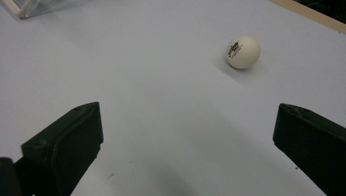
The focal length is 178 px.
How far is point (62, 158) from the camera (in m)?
0.06
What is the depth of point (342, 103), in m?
0.21
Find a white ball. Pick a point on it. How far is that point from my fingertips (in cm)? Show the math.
Where the fingertips would meet: at (186, 108), depth ~ 11.2 cm
White ball: at (243, 51), depth ~ 20.1 cm
Ahead = object depth - fingertip depth = 20.1 - 11.2 = 8.9 cm
Right of the fingertips ~ 7.2 cm
Down from the fingertips ~ -5.9 cm
Total distance = sqrt(ahead**2 + right**2 + down**2) = sqrt(8.9**2 + 7.2**2 + (-5.9)**2) = 12.9 cm
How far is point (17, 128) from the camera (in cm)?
16.5
